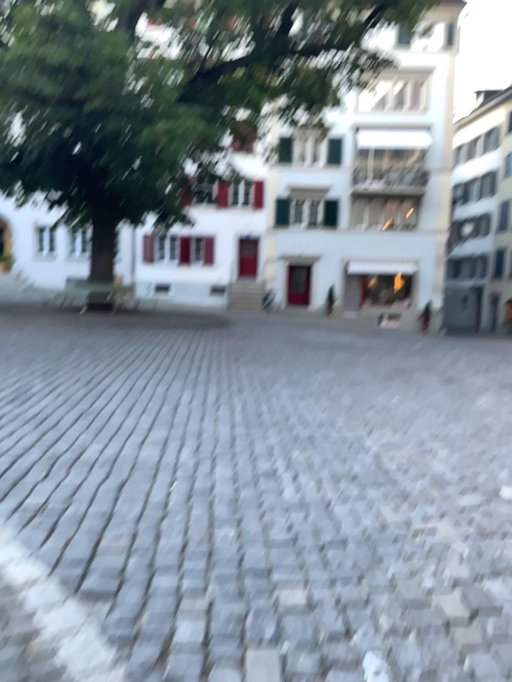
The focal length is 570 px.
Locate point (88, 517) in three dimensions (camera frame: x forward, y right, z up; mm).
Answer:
(3020, -883, -971)

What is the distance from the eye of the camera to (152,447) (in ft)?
13.7

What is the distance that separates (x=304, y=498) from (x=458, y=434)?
6.61 feet

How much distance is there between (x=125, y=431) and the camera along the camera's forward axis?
4.50m

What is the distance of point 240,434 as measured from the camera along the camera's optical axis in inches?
181

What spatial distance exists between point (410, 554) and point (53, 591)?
1.63 metres

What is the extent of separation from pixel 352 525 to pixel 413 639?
37.5 inches

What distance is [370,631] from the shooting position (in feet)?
7.01

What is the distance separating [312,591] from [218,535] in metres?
0.64

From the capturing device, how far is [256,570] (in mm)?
2547

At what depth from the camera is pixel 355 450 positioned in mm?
4336

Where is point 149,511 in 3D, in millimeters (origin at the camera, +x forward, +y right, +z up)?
(3111, -575, -971)

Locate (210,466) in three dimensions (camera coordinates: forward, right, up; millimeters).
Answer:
(3846, -298, -895)

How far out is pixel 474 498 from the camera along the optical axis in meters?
3.46

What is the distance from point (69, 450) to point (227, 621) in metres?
2.24

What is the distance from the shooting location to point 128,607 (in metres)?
2.22

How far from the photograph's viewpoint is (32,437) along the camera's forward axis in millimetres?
4289
